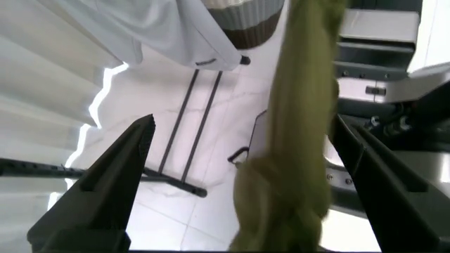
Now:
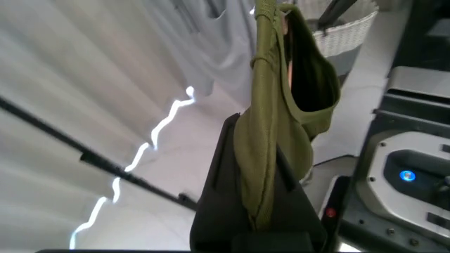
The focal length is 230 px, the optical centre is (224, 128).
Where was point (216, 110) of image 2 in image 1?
[155, 72]
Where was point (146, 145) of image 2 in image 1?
[87, 125]
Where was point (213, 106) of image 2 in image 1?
[150, 68]
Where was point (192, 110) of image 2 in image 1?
[128, 77]
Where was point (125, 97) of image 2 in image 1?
[41, 78]
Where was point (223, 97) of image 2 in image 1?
[159, 56]
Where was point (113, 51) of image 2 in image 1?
[0, 22]
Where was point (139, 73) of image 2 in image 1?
[49, 45]
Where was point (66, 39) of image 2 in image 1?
out of view
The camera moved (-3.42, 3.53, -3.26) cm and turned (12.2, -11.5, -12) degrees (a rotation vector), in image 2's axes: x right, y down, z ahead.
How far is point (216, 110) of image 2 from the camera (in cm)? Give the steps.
Same point in image 1: (155, 72)
Lens distortion: small
Without the rotation = (155, 72) rotated by (-12.2, 11.5, 12) degrees = (211, 115)
Parallax in x = 211 - 216 = -5 px, too small to triangulate
Depth ≈ 152.6 cm
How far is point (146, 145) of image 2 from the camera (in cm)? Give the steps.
Same point in image 1: (87, 125)
Lens distortion: small
Without the rotation = (87, 125) rotated by (-12.2, 11.5, 12) degrees = (141, 151)
Parallax in y = 151 - 145 = 6 px, too small to triangulate
Depth ≈ 154.6 cm
